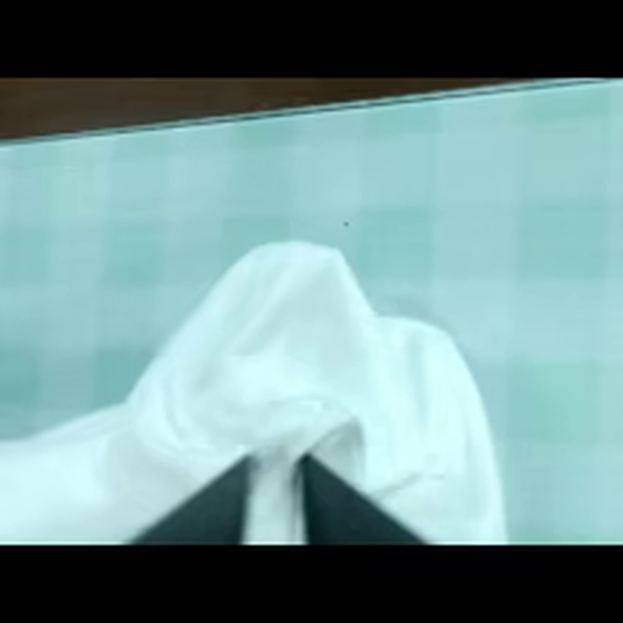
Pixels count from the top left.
Question: What's the z-distance of point x=187, y=290 from the camera? Roughly is fine. Tell me briefly.
Answer: The camera depth at point x=187, y=290 is 367 mm.

Question: What's the distance between point x=585, y=421 and point x=393, y=162? Roughly is fine. Tell me briefly.
Answer: Straight-line distance, point x=585, y=421 to point x=393, y=162: 159 mm.

Question: closer to camera: point x=421, y=418 or point x=393, y=162? Answer in a sentence.
Answer: Weighing point x=421, y=418 against point x=393, y=162 for camera distance, the nearer is point x=421, y=418.

Question: Estimate the true distance between point x=187, y=290 and point x=421, y=418. Roughly is fine. Tell me briefly.
Answer: Straight-line distance, point x=187, y=290 to point x=421, y=418: 158 mm.

